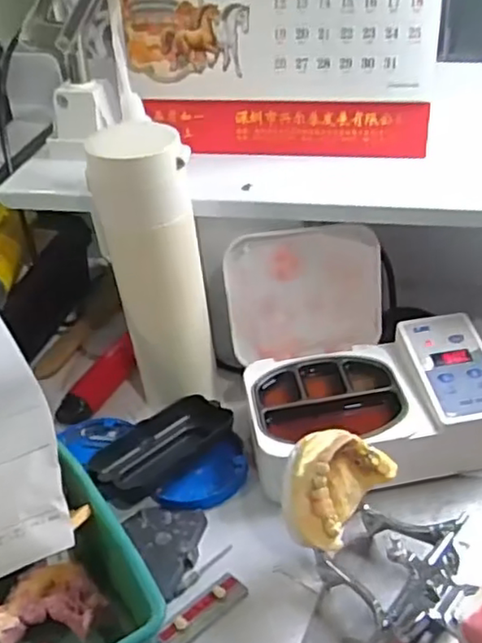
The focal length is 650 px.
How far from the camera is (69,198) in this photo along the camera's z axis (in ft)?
1.762

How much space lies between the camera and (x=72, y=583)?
1.321 feet

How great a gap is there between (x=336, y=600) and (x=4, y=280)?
1.243 feet

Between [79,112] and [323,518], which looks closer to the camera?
[323,518]

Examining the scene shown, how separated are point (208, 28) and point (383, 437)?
340mm

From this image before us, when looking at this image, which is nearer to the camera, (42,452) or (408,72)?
(42,452)

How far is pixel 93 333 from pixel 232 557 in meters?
0.297

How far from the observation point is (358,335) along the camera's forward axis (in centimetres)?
54.0

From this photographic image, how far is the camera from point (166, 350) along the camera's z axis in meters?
0.514

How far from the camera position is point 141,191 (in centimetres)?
43.3

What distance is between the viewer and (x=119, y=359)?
59.9 centimetres

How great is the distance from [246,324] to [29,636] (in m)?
0.269

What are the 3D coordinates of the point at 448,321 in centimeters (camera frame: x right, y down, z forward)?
(17.0, 0.1, 51.9)

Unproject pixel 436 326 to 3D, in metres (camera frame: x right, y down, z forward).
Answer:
(0.158, 0.006, 0.513)

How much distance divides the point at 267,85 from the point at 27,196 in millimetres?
210

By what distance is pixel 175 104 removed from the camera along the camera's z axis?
56.2cm

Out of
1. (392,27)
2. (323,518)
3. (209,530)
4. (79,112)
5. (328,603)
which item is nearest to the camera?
(323,518)

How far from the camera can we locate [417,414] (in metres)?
0.456

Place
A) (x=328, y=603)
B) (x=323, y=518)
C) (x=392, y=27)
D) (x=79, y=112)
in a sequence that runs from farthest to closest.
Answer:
(x=79, y=112), (x=392, y=27), (x=328, y=603), (x=323, y=518)

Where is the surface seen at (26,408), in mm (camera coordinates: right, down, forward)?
(-135, 57, 420)

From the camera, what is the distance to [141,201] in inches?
17.18

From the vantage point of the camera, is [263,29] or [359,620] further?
[263,29]

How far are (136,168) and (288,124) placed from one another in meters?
0.171
